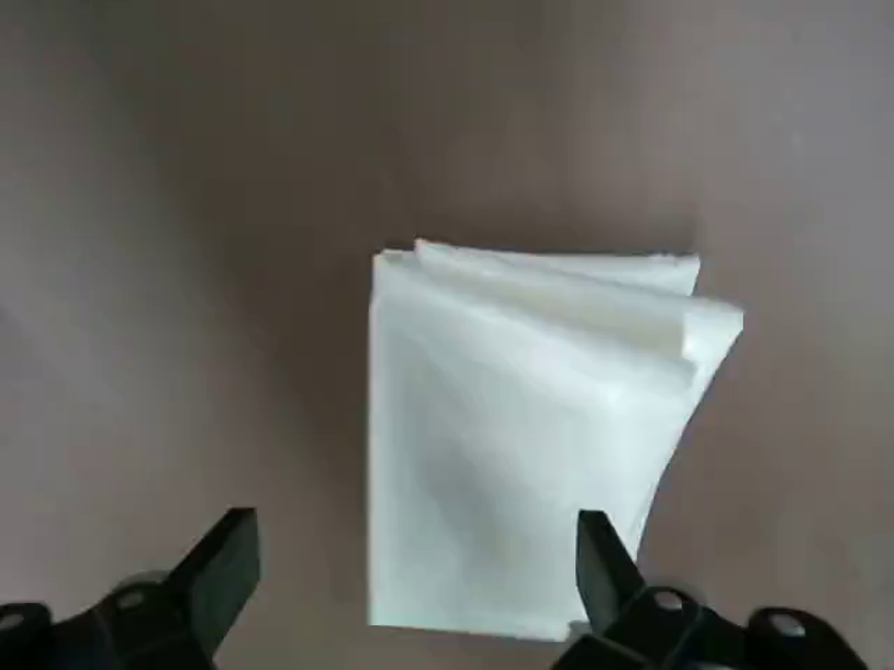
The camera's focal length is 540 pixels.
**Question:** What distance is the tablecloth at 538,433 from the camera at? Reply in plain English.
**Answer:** Maybe 319 mm.

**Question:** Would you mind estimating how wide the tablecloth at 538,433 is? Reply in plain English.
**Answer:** About 194 mm.

